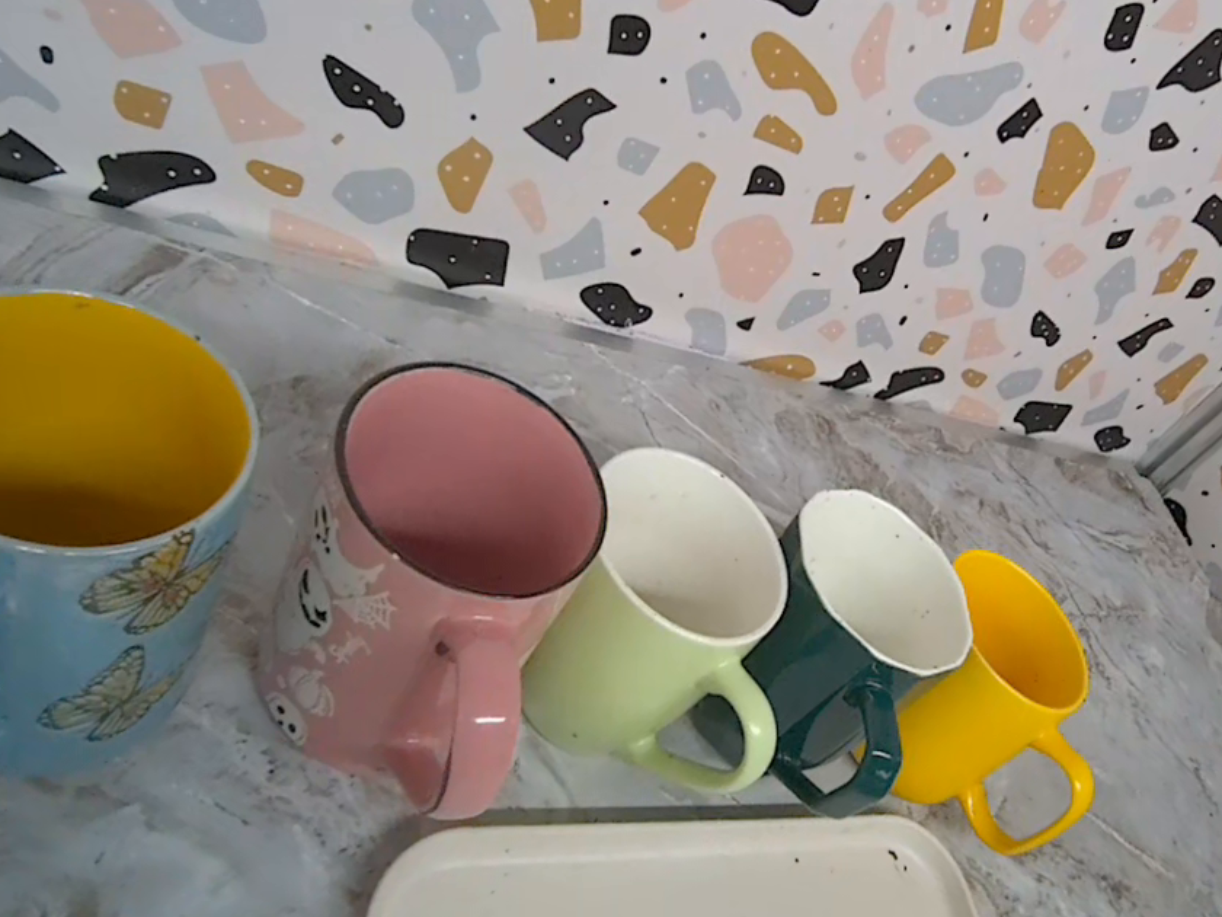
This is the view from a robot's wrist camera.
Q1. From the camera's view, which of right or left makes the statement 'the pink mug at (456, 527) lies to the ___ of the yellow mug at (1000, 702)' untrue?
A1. Right

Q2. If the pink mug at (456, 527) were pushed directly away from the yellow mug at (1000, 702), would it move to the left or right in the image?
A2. Left

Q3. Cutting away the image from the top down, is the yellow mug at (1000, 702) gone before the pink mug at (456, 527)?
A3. No

